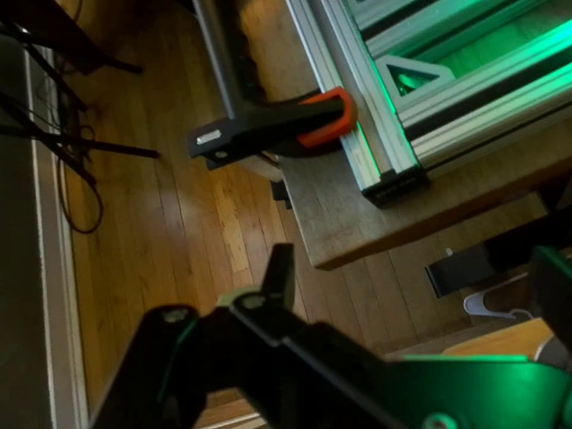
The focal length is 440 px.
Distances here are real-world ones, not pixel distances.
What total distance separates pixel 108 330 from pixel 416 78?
1.47 meters

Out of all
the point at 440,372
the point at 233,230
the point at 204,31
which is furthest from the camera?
the point at 233,230

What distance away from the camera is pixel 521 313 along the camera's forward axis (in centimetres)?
93.9

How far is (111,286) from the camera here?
1.53 meters

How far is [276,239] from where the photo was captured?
1.28 m

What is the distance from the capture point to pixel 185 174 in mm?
1487

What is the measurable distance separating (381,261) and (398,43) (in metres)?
0.90

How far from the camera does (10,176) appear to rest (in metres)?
1.62

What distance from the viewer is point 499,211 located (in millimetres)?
1001

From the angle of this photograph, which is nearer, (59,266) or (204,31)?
(204,31)

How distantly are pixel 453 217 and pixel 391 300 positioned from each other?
84.8 cm

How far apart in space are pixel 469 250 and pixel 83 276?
131.5 centimetres

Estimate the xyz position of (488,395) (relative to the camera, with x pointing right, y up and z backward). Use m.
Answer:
(0.040, -0.036, -0.083)

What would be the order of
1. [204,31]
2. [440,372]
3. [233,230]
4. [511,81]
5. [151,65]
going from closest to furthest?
1. [440,372]
2. [511,81]
3. [204,31]
4. [233,230]
5. [151,65]

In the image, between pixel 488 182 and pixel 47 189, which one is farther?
pixel 47 189

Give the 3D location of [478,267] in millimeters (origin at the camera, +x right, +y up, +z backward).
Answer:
(399, -110, -875)

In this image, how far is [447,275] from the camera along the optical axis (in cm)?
90.6

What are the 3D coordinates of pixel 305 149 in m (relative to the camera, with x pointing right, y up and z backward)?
(0.014, 0.045, -0.302)

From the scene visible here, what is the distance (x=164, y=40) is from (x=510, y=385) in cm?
179.5

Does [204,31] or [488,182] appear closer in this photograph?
[488,182]

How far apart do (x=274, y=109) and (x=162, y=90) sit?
1470mm

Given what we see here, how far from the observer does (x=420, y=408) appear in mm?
70
